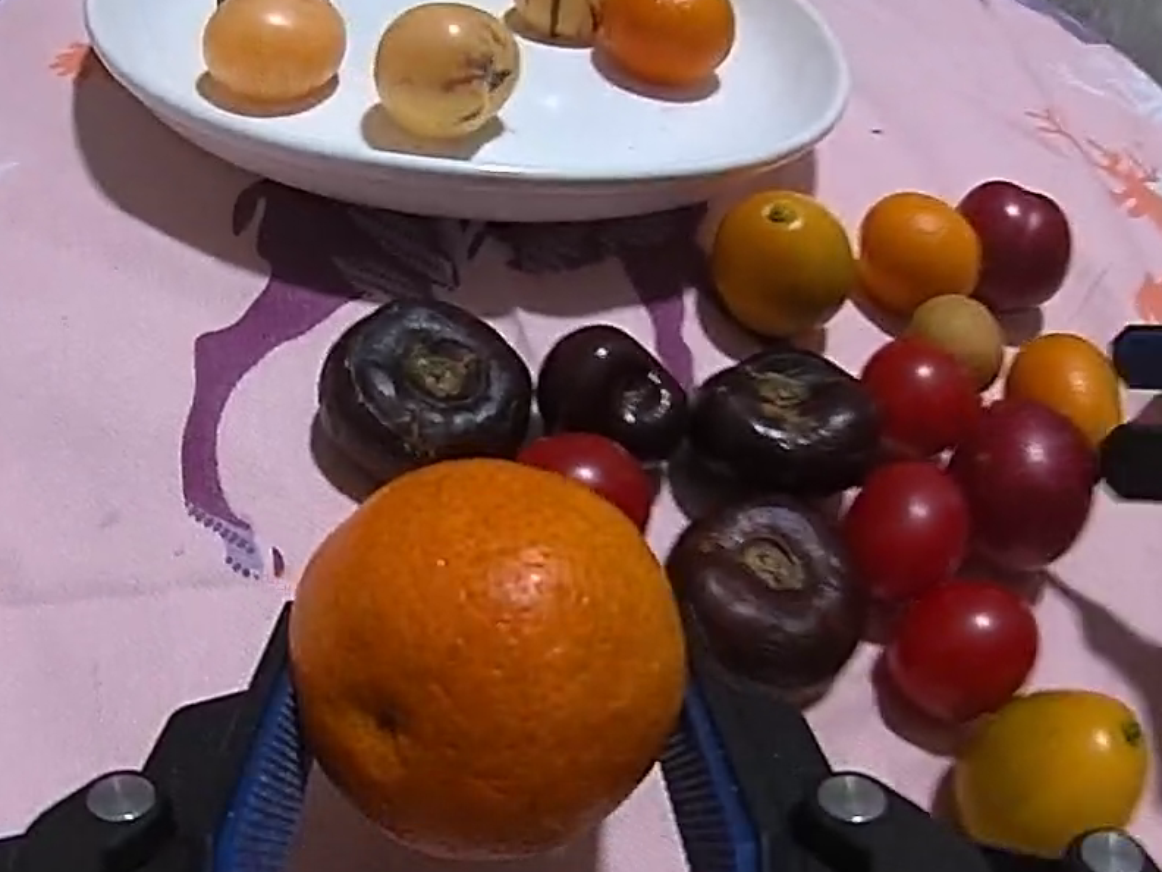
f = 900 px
the bright orange mandarin seen at 483,627 breadth:
43 mm
sensor-to-bright orange mandarin seen at 483,627 distance:
88 mm
farther from lens, the plain yellow fruit seen at 1054,767 or the large white plate:
the large white plate
the large white plate seen at 581,129 → the plain yellow fruit seen at 1054,767 length:
222 mm
